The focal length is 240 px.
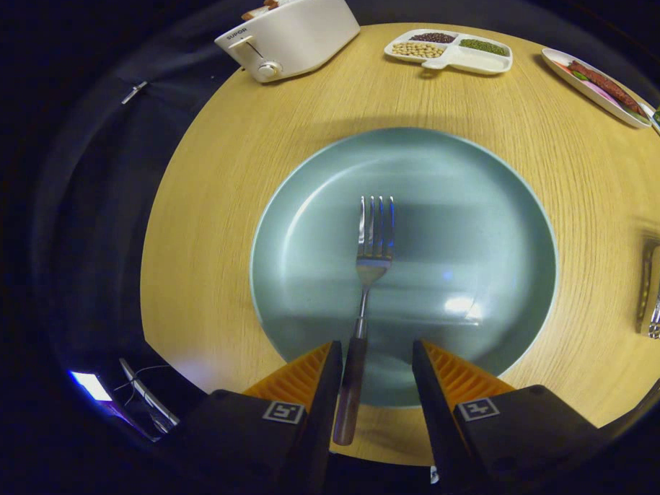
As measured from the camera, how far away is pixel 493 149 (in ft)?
0.47

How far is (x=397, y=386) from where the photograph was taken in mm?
133

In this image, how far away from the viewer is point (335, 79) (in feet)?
0.75

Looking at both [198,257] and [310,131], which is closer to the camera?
[310,131]

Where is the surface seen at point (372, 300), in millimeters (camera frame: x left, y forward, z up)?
(-29, 158, -42)

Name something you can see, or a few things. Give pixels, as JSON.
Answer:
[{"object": "white toaster", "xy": [289, 34]}]

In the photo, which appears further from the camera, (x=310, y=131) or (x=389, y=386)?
(x=310, y=131)

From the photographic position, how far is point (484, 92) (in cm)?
15.0

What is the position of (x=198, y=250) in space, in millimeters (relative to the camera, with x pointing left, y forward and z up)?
(163, 257, -3)

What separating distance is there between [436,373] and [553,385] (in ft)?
0.45

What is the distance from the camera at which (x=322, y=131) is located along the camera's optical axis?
0.21 meters

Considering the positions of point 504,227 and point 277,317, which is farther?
point 277,317

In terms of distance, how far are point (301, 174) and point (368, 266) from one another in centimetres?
9.2

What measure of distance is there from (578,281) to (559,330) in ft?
0.15

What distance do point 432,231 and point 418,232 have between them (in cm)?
1.0

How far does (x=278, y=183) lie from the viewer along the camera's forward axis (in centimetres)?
21.9

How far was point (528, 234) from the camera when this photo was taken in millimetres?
111

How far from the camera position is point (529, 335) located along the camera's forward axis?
9.5 centimetres
